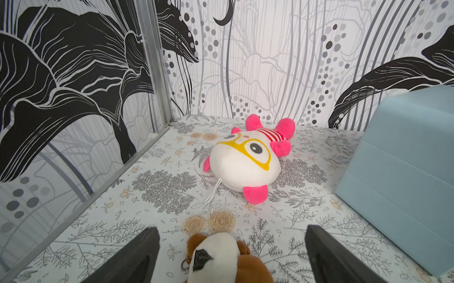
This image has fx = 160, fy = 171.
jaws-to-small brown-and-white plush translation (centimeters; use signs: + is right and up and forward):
[-1, -9, 4]
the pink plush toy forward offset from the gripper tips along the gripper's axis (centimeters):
15
